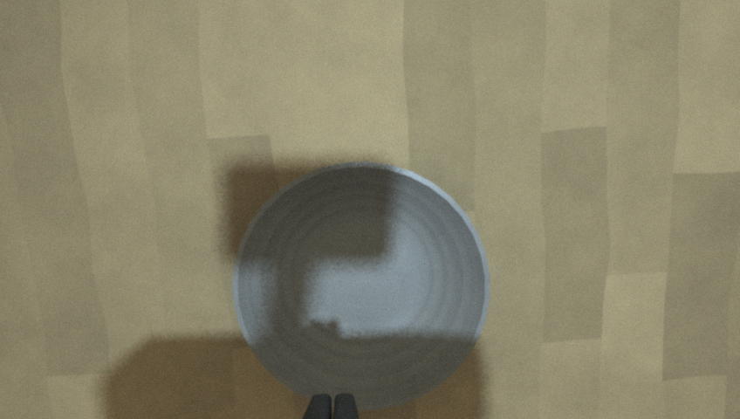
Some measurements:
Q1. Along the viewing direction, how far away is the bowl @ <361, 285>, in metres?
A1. 0.278 m

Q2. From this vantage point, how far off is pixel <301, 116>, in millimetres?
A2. 267 mm

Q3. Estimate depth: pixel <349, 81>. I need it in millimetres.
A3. 264 mm

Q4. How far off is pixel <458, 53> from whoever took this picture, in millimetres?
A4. 261 mm

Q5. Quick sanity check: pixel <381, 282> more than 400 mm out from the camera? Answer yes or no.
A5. no

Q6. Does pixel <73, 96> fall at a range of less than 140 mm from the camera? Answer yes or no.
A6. no

